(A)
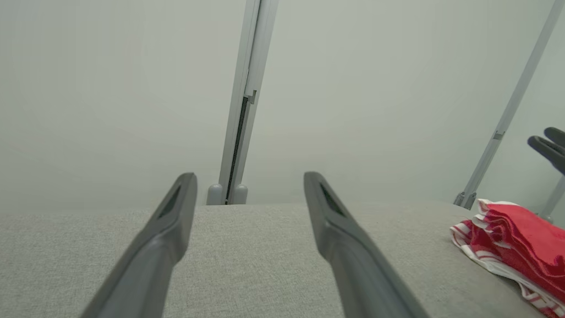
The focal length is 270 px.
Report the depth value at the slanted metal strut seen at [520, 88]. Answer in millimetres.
Estimated at 1063 mm.
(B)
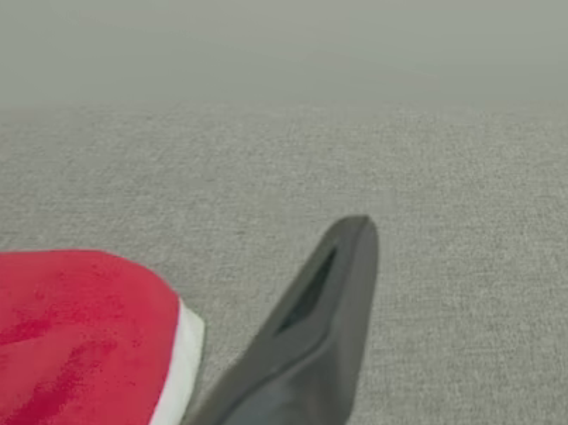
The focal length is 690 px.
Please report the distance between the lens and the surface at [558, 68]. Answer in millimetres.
The camera is 677 mm from the surface at [558, 68].
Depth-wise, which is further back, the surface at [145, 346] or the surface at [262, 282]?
The surface at [262, 282].
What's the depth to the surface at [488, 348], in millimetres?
The camera is 216 mm from the surface at [488, 348].
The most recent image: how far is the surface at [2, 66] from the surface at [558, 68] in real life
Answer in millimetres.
Estimated: 536 mm.
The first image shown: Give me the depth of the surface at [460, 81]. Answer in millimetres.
Somewhere near 936 mm.
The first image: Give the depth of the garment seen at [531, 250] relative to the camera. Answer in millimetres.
Its depth is about 352 mm.
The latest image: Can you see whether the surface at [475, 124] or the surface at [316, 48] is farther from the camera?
The surface at [316, 48] is the farther one.
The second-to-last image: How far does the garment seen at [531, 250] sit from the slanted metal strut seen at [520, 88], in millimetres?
About 990 mm, straight-line.
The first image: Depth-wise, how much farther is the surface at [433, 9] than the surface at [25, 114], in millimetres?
It's 303 mm farther away.
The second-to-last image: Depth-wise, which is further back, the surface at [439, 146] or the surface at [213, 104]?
The surface at [439, 146] is the more distant one.
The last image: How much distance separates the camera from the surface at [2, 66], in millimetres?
Looks like 767 mm.
